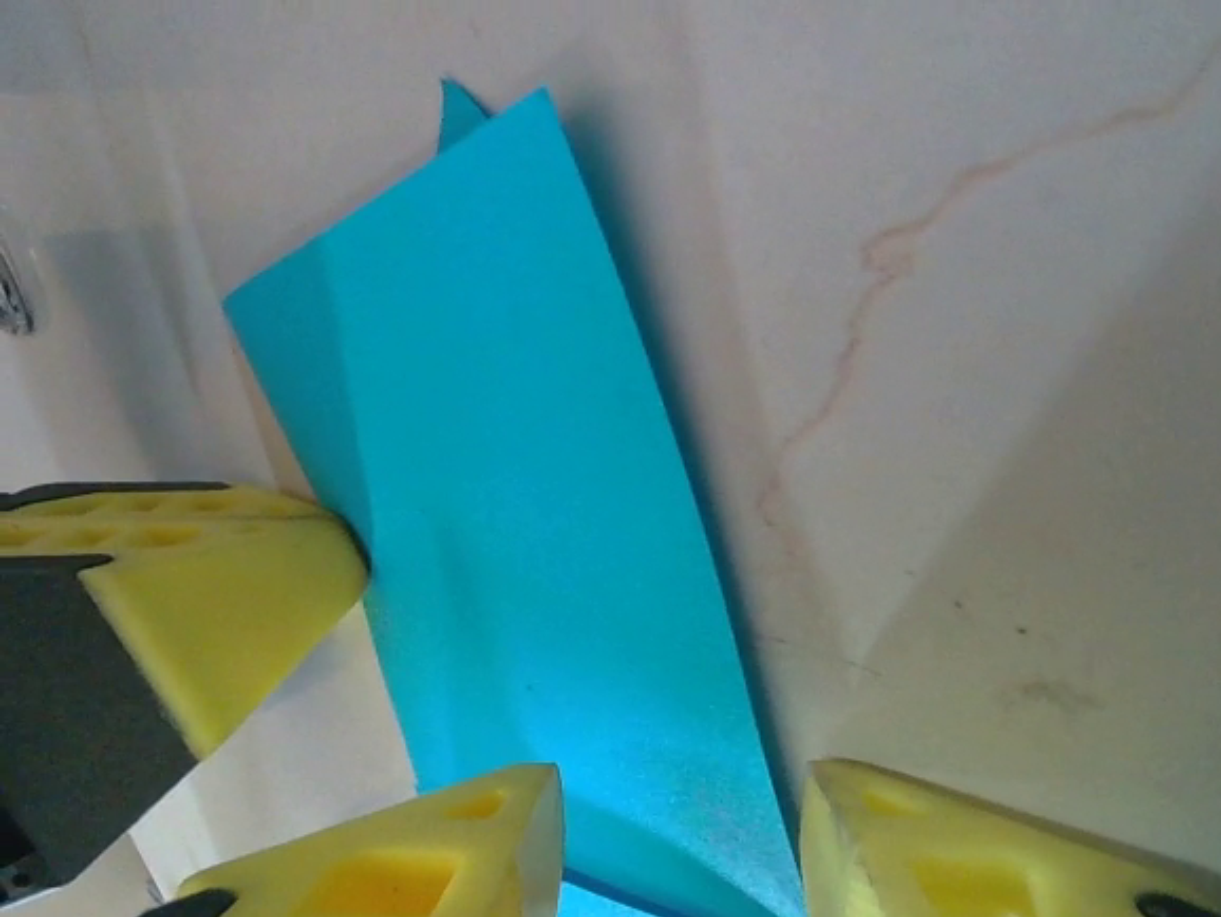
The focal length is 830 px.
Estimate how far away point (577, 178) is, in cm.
8.0
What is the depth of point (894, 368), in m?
0.069
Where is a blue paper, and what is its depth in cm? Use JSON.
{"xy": [444, 347], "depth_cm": 10.6}
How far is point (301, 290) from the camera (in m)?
0.125
